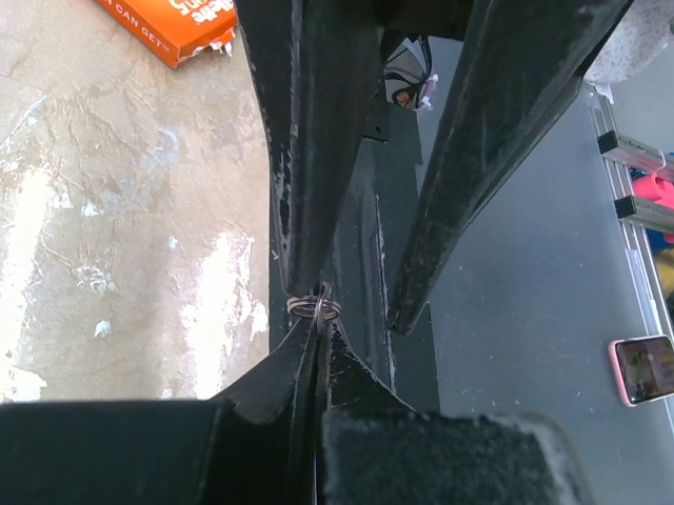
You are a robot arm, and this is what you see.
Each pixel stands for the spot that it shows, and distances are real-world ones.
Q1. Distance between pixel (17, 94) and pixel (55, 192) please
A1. It's about 7.0 centimeters.

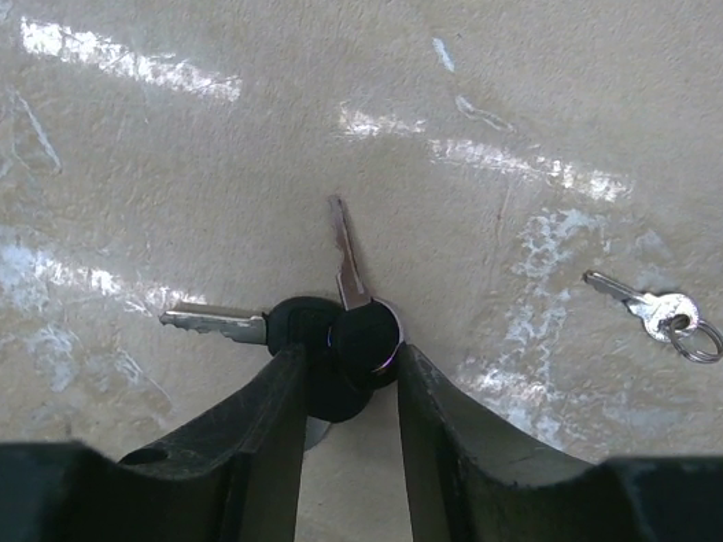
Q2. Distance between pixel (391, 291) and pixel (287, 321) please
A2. It's about 3.1 centimeters.

